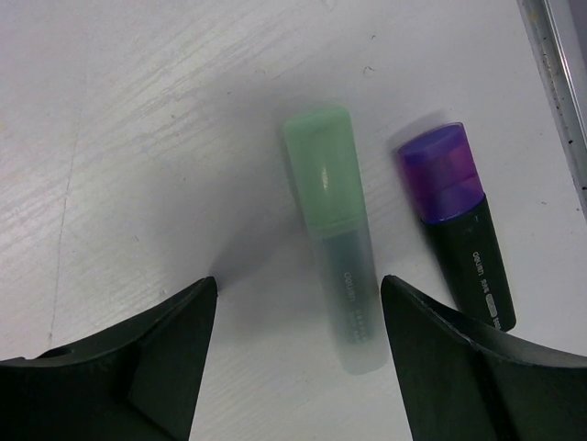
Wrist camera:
Operator: Along the viewing direction, how far away is point (378, 164)?
Robot: 14.8 cm
Operator: What is the Euclidean distance between point (173, 267) and point (423, 355)?
Robot: 10.0 cm
Operator: what's the real distance point (224, 279) to point (229, 402)
Robot: 6.6 cm
